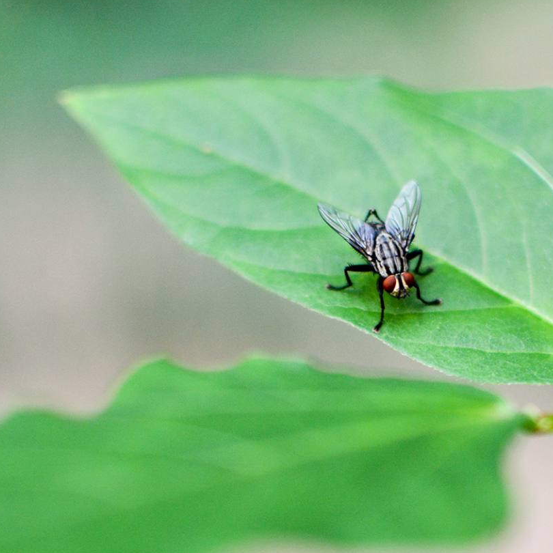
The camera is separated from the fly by 7 inches.
